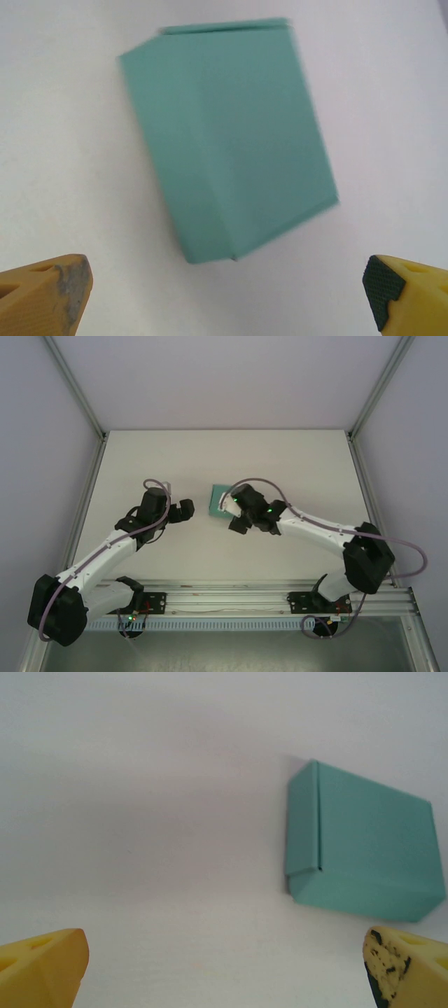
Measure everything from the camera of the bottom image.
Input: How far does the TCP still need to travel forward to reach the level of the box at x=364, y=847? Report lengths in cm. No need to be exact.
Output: 13
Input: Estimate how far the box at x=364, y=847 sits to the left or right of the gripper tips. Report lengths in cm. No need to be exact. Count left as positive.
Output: -11
